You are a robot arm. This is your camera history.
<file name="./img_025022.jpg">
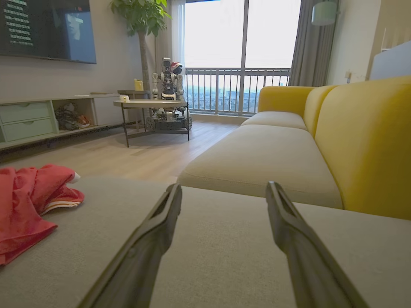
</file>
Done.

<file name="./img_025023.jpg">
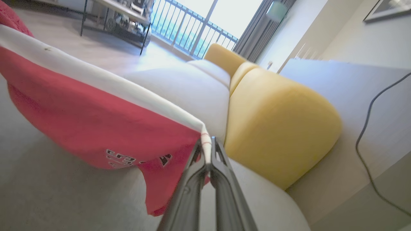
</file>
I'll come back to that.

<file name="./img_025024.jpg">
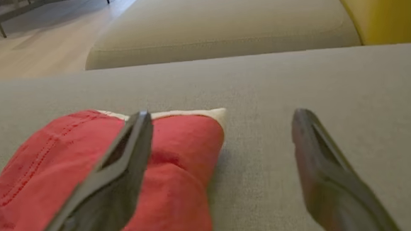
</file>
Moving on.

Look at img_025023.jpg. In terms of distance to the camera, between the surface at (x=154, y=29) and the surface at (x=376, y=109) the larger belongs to the surface at (x=154, y=29).
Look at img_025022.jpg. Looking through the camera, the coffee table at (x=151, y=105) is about 2.28 meters away.
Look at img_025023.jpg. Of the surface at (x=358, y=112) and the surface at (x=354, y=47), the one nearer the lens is the surface at (x=358, y=112).
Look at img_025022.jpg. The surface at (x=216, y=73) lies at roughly 4.14 meters from the camera.
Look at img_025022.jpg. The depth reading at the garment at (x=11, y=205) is 0.36 meters.
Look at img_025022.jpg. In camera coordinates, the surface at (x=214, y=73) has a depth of 4.15 meters.
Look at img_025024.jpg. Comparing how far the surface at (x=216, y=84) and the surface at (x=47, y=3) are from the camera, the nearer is the surface at (x=216, y=84).
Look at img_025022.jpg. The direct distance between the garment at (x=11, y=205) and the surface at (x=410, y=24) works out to 2.22 meters.
